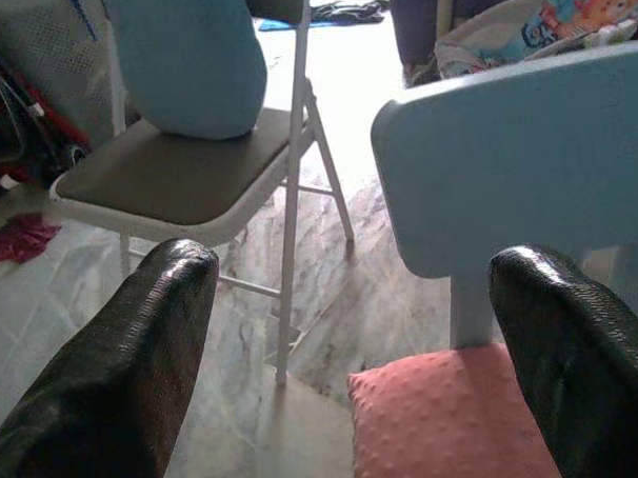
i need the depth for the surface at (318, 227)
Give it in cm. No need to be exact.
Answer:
It's roughly 114 cm from the lens.
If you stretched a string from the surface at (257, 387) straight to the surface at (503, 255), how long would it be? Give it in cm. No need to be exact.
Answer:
That's roughly 85 cm.
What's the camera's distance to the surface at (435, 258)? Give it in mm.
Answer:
That's 399 mm.
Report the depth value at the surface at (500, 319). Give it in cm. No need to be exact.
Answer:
10 cm.
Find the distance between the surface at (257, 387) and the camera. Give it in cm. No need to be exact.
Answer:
Looks like 87 cm.
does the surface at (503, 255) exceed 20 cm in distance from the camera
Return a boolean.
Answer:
false
